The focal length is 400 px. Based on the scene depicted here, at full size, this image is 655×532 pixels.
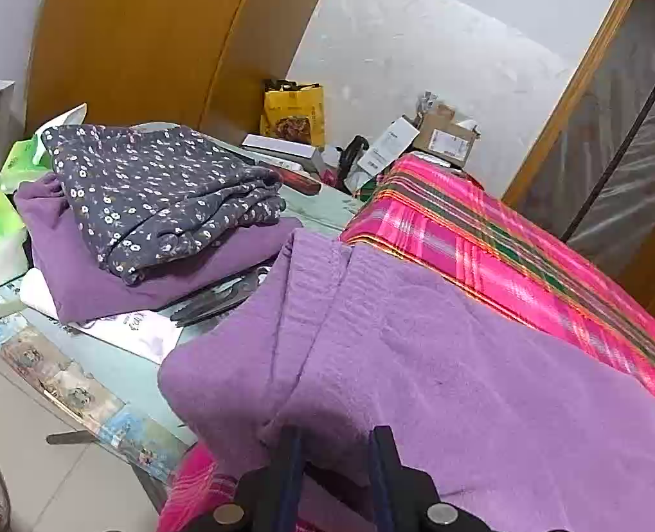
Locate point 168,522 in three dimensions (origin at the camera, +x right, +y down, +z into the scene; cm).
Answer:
(-5.9, 8.9, 11.0)

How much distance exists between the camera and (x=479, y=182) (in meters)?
1.432

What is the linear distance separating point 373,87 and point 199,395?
1.468m

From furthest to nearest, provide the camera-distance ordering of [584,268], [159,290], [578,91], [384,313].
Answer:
[578,91] > [584,268] > [159,290] > [384,313]

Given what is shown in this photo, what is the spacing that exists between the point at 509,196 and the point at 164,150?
134.3 cm

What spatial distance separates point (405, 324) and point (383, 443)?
0.092 metres

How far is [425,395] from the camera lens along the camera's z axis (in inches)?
6.26

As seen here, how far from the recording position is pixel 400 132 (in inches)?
50.89

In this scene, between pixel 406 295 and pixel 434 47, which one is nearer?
pixel 406 295

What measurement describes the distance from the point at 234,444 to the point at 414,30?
1509 millimetres

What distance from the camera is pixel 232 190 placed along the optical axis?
388 millimetres

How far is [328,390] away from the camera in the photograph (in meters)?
0.131

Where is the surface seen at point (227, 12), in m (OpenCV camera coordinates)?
(-0.254, -0.665, 0.838)

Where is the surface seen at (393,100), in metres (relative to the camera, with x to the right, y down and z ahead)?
(0.239, -0.634, 1.386)

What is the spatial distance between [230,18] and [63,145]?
2.440 ft

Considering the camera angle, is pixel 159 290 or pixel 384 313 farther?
pixel 159 290

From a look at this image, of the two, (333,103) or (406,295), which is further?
(333,103)

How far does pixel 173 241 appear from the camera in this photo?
0.296 metres

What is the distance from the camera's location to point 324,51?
1366 mm

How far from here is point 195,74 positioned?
3.042 ft

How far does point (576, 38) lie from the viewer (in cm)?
106.8

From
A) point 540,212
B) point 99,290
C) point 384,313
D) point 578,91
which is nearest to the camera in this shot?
point 384,313

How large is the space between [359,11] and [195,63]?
71.4 centimetres
